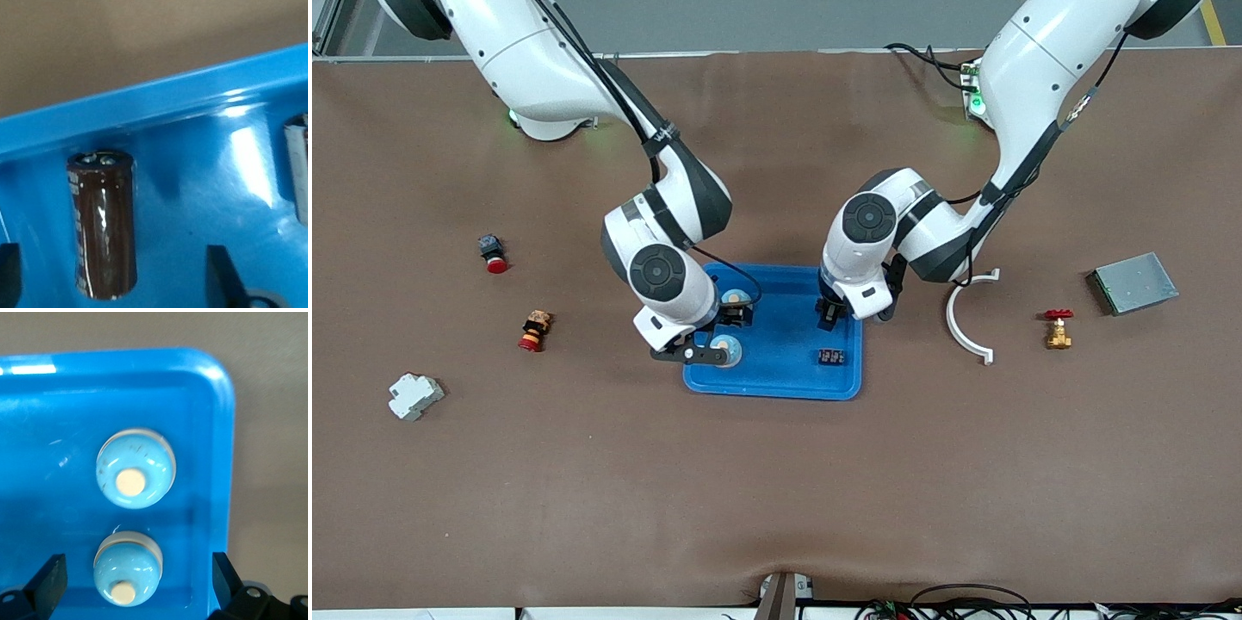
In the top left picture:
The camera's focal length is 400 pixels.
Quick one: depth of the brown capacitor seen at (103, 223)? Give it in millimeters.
167
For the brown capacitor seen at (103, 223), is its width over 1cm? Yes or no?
Yes
